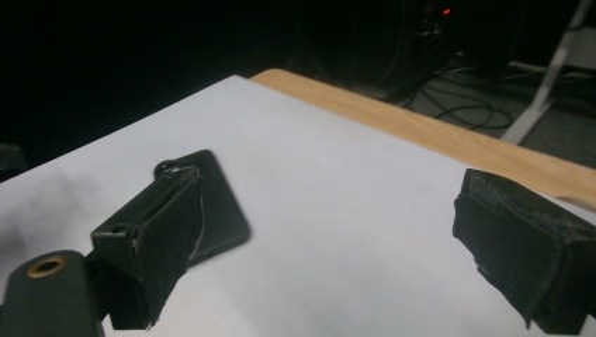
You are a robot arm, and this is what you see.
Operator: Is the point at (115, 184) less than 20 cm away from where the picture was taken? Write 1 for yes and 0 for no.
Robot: 0
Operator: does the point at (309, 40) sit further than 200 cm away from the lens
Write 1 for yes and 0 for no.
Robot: 0
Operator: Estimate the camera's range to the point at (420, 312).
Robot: I'd say 23.1 cm.
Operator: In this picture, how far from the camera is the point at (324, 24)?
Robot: Looks like 142.2 cm.
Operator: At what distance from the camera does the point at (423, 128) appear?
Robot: Approximately 43.9 cm.
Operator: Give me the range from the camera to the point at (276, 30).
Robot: Estimated at 146.6 cm.
